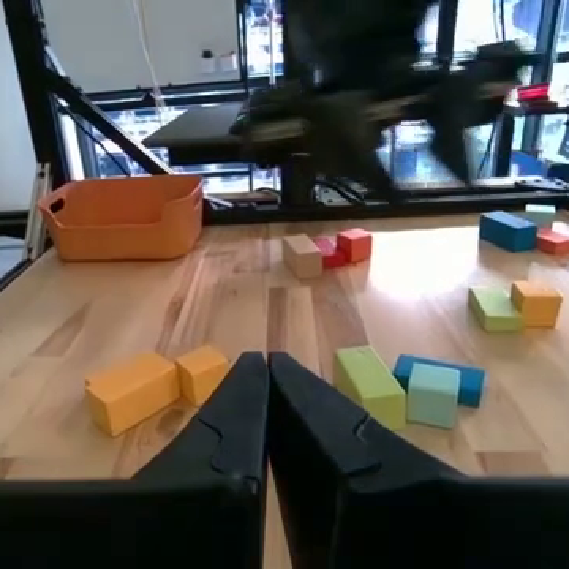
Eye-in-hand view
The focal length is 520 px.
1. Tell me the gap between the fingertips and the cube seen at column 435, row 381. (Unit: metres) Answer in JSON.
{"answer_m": 0.262}
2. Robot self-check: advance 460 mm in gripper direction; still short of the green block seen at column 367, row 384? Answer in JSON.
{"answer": false}
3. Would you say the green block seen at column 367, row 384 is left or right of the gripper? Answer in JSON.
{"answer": "right"}
